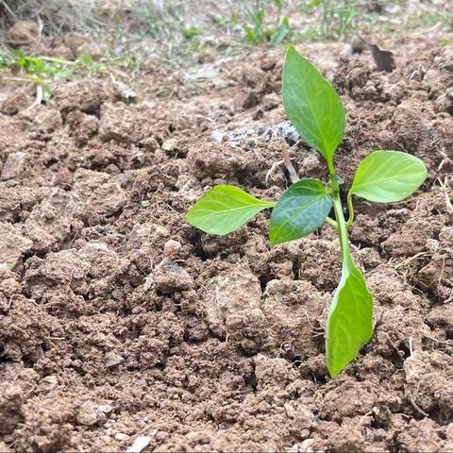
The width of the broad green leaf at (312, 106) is 22 millimetres.
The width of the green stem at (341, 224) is 3 millimetres.
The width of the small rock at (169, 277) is 19 millimetres.
